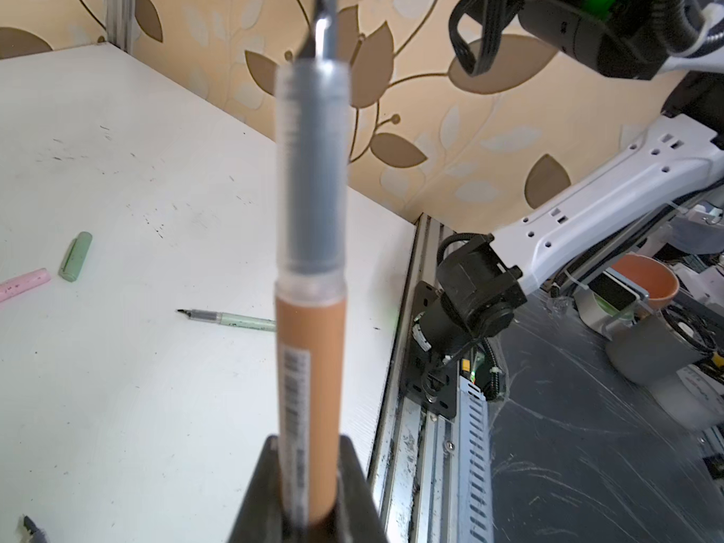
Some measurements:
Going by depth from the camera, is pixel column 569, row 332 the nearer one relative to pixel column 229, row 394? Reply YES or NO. NO
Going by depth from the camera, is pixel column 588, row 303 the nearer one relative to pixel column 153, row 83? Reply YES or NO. NO
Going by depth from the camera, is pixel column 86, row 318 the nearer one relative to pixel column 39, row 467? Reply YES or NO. NO
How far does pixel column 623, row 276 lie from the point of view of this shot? approx. 757 mm
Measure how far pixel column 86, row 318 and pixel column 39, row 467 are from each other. approx. 119 mm
